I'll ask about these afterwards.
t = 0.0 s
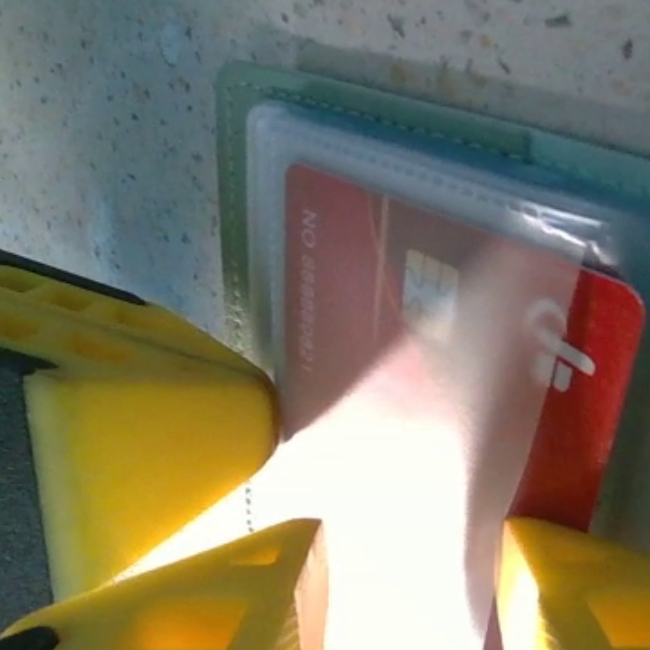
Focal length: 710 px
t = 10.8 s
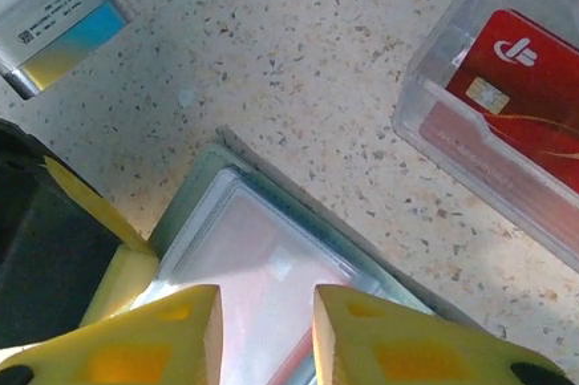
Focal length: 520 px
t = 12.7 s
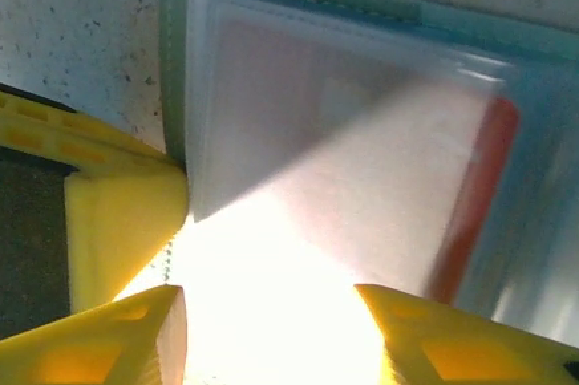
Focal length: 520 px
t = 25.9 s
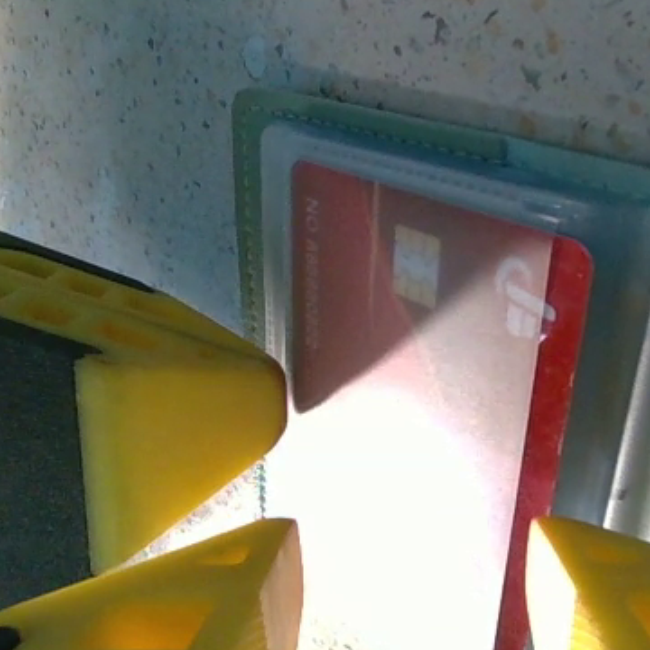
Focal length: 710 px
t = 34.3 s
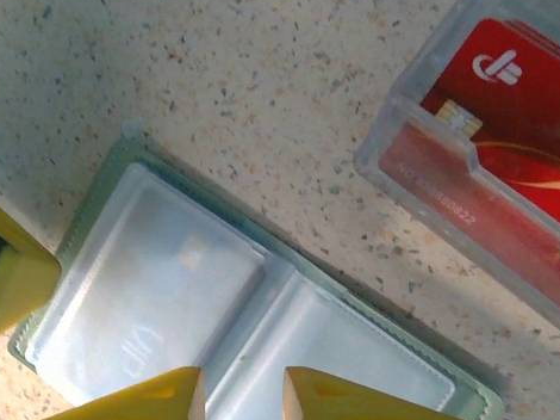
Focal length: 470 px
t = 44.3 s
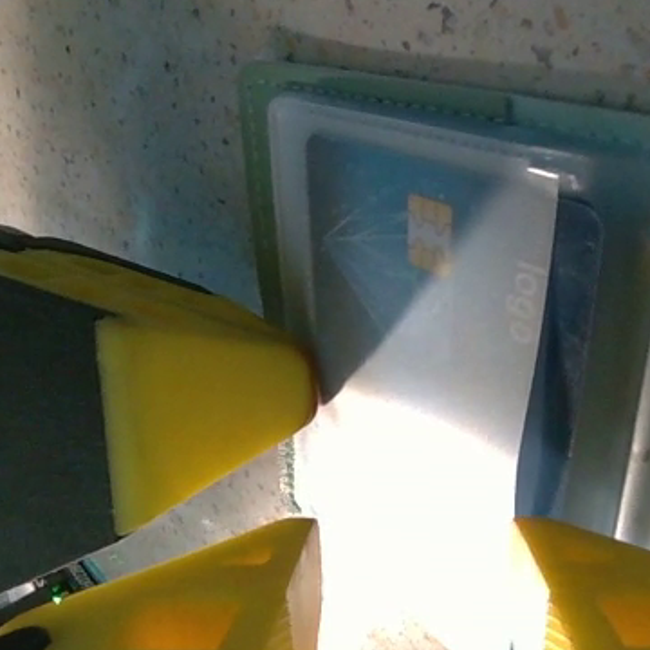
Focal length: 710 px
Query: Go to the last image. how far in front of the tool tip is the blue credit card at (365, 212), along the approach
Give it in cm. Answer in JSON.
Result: {"estimate_cm": 3.7}
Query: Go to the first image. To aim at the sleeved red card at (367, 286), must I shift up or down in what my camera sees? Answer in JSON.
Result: {"estimate": "up"}
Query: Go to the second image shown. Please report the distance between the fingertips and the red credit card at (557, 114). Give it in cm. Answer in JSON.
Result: {"estimate_cm": 9.4}
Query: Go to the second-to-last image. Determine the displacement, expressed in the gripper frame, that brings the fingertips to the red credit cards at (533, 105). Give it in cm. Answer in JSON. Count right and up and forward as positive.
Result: {"right_cm": 6.8, "up_cm": 4.8, "forward_cm": 4.1}
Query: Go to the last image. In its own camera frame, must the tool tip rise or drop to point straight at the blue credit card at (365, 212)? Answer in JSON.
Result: {"estimate": "up"}
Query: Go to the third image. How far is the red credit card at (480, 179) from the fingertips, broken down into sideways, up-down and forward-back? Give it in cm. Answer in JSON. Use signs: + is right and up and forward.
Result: {"right_cm": 3.4, "up_cm": 2.6, "forward_cm": 0.3}
